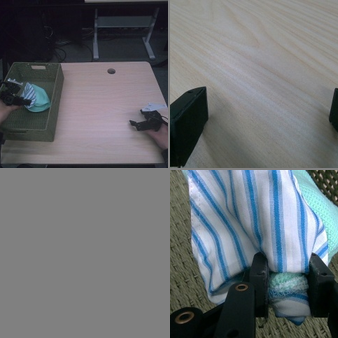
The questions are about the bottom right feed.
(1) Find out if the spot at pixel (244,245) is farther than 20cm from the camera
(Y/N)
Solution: N
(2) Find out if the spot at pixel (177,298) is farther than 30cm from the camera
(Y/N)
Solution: N
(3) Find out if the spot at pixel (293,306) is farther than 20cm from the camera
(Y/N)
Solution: N
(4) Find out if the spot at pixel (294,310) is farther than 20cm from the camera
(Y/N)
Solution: N
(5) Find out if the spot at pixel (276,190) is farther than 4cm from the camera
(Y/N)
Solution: Y
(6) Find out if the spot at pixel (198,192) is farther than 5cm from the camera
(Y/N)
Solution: Y
